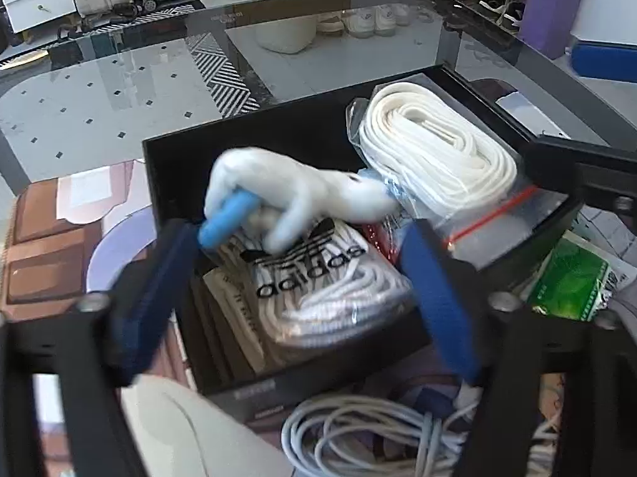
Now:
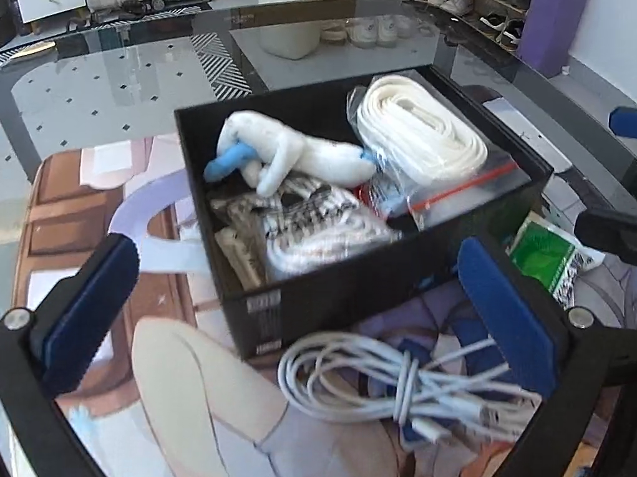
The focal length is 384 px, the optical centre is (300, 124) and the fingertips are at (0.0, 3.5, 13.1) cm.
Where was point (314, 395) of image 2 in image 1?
[323, 461]
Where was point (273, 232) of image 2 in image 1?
[267, 289]
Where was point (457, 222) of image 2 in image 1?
[489, 270]
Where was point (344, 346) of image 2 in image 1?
[355, 409]
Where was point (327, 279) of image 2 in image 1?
[331, 358]
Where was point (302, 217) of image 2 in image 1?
[301, 267]
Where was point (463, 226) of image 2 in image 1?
[495, 270]
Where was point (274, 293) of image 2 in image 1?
[266, 381]
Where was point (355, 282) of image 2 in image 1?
[367, 352]
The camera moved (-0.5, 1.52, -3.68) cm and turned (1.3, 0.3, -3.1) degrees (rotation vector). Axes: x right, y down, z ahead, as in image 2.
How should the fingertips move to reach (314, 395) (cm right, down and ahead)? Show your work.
Same point in image 1: (323, 461)
Lens distortion: too large to triangulate
Estimated depth: about 14.7 cm
Right of the camera: about 0.7 cm
Down from the camera: about 12.7 cm
From the fingertips = (right, down, depth) - fingertips = (0.7, 12.7, 14.7) - (0.0, 3.5, 13.1) = (0.7, 9.2, 1.6) cm
If I closed now, would that point be between the fingertips? no
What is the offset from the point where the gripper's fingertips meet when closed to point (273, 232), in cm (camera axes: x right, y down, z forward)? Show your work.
Same point in image 1: (267, 289)
Lens distortion: too large to triangulate
Estimated depth: about 17.0 cm
Right of the camera = (x - centre x) * depth / focal length = (273 - 300) * 17.0 / 384 = -1.2 cm
Down from the camera = (y - centre y) * depth / focal length = (232 - 124) * 17.0 / 384 = 4.8 cm
From the fingertips = (right, down, depth) - fingertips = (-1.2, 4.8, 17.0) - (0.0, 3.5, 13.1) = (-1.2, 1.3, 3.9) cm
If I closed now, would that point be between the fingertips? no
